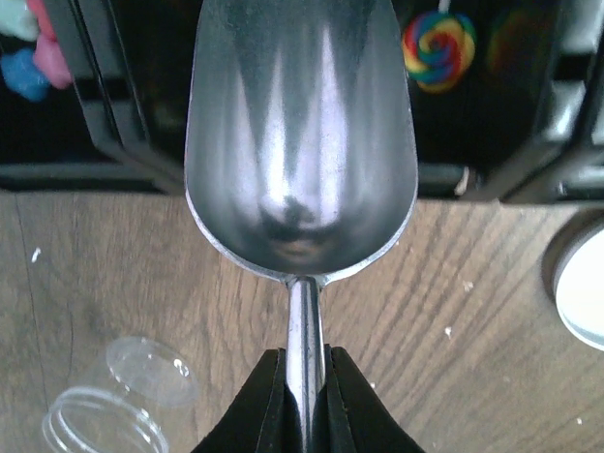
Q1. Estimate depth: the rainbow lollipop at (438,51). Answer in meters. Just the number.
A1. 0.140

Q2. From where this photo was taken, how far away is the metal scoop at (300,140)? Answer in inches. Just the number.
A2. 4.1

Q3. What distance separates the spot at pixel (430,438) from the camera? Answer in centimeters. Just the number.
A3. 27.0

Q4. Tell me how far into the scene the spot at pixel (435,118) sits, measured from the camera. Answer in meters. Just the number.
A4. 0.157

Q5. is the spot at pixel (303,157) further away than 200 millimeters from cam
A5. No

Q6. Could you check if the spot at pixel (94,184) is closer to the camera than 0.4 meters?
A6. Yes

